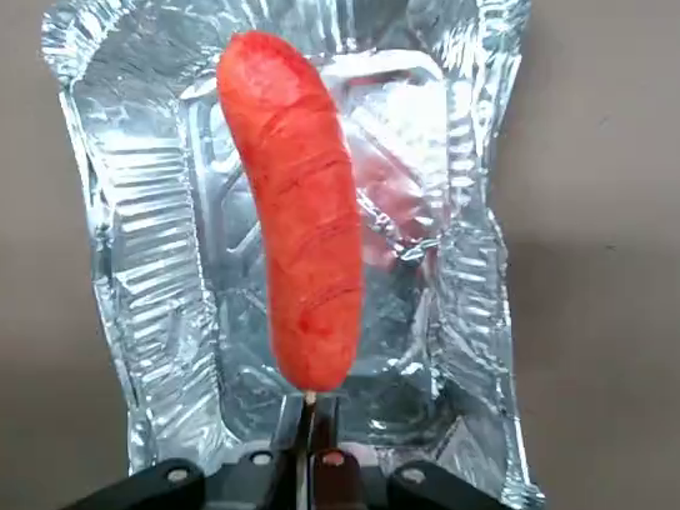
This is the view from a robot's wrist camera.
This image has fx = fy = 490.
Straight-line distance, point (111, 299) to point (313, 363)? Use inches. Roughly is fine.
4 in or so.
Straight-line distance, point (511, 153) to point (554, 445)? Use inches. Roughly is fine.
5 in or so.
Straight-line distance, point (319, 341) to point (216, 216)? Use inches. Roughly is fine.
4 in or so.
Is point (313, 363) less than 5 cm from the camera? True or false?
False
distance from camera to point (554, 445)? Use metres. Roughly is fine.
Somewhere near 0.22 m.
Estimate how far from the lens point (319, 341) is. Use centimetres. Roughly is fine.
Roughly 12 cm from the viewpoint.
